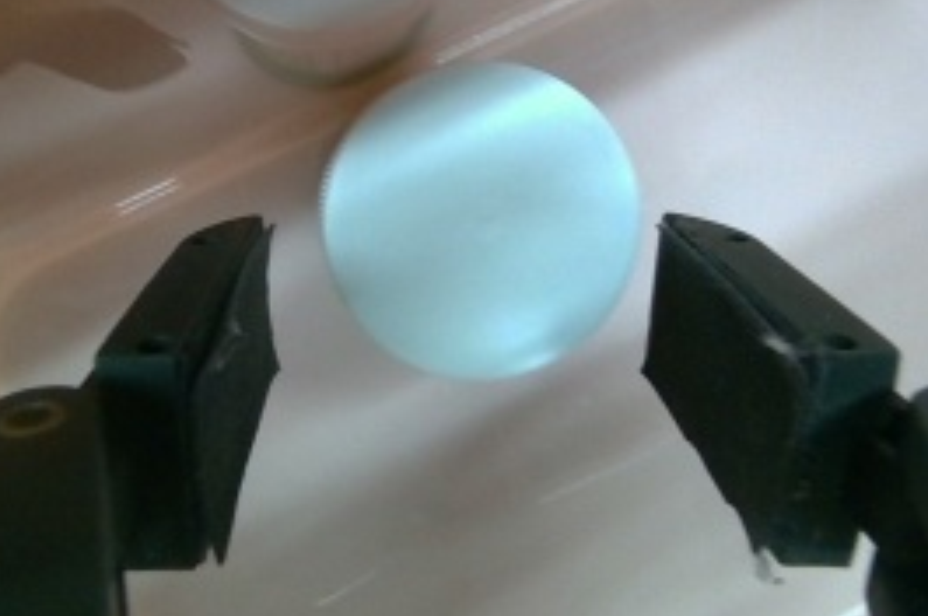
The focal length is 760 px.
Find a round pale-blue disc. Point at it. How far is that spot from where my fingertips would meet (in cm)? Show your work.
Where the fingertips would meet: at (453, 274), depth ~ 11.4 cm
Round pale-blue disc: at (478, 187), depth ~ 9.4 cm
Ahead = object depth - fingertip depth = 9.4 - 11.4 = -2.0 cm
Right of the fingertips ~ 0.1 cm
Down from the fingertips ~ -1.2 cm
Total distance = sqrt(ahead**2 + right**2 + down**2) = sqrt((-2.0)**2 + 0.1**2 + (-1.2)**2) = 2.3 cm
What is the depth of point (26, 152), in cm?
13.9
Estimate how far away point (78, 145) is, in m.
0.140
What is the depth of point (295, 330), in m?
0.148
